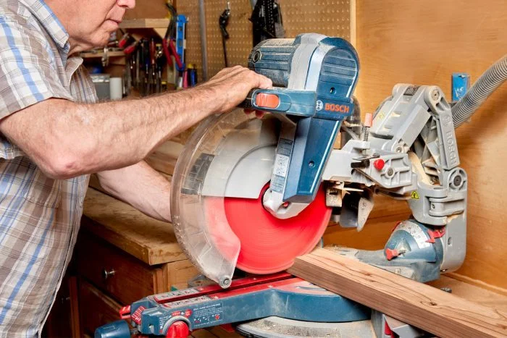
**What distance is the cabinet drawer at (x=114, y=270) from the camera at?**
Roughly 287.0cm.

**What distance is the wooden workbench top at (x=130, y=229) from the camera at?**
Roughly 272.9cm.

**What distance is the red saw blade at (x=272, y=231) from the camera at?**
Roughly 228.1cm.

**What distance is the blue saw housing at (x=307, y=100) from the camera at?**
Roughly 209.9cm.

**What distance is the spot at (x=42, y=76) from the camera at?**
Roughly 207.5cm.

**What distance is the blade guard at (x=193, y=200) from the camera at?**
Roughly 220.9cm.

